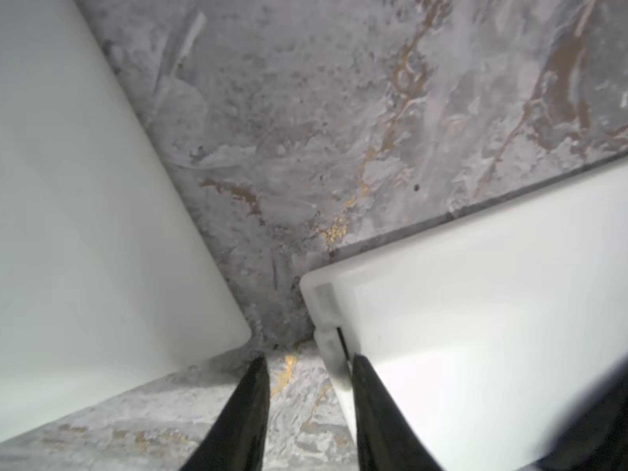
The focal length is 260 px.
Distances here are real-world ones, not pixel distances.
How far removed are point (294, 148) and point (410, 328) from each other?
0.067 meters

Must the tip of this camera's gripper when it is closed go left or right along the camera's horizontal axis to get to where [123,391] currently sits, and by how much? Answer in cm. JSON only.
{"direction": "left", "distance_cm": 6.1}

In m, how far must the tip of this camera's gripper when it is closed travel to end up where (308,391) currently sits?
0.007

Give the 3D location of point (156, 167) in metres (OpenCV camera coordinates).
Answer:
(-0.039, -0.016, 0.065)

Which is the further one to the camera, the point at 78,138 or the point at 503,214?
the point at 503,214

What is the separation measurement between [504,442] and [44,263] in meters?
0.192

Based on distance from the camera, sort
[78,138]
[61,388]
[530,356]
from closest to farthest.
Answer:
[78,138], [61,388], [530,356]

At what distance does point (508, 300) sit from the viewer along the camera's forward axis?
95 millimetres

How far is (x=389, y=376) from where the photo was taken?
3.80 inches

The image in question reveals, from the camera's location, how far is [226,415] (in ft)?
0.236

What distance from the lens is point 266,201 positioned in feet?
0.244

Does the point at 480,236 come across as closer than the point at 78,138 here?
No

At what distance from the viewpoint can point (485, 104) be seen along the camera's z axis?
7.7cm

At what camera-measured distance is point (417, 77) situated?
0.071 metres

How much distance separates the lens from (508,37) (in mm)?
72

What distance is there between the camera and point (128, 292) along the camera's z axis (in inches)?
2.90

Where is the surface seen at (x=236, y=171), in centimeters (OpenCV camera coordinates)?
(-2.1, -1.6, 7.0)

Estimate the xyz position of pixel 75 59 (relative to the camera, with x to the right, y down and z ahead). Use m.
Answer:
(-0.051, -0.035, 0.055)

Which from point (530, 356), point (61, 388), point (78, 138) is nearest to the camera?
point (78, 138)

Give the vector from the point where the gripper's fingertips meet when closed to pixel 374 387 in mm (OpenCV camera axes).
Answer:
(18, -6, -18)

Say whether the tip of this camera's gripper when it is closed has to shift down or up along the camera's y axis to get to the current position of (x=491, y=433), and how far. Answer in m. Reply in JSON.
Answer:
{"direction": "down", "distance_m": 0.038}

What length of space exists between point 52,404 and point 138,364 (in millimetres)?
30

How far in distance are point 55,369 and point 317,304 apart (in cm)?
8.0

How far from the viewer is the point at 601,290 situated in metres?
0.101

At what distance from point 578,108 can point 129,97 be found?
5.04 inches

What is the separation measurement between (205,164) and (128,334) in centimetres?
5.3

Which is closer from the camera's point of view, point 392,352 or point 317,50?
point 317,50
